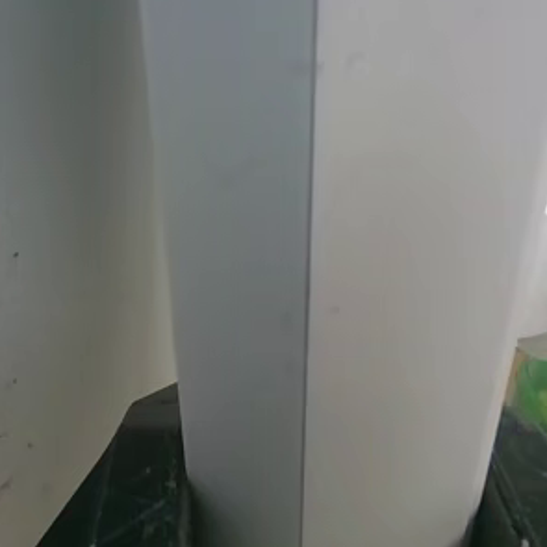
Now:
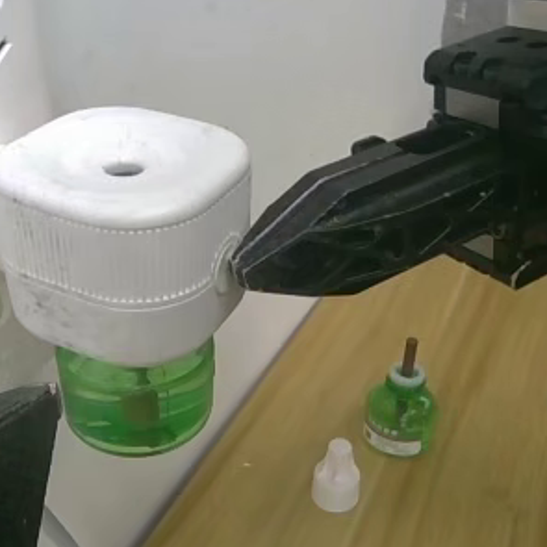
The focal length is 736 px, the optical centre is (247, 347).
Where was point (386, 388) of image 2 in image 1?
hidden
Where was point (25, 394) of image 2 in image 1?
on the gripper
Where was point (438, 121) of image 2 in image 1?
out of view
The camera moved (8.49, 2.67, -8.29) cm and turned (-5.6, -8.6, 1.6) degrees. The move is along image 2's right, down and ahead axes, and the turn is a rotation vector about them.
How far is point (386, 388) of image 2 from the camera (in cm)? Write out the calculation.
In image 1: hidden, so can't triangulate
Depth by eye: about 45.5 cm
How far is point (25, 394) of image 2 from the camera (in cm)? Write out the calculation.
In image 1: it moves with the camera, so can't triangulate
Depth by eye: about 9.5 cm
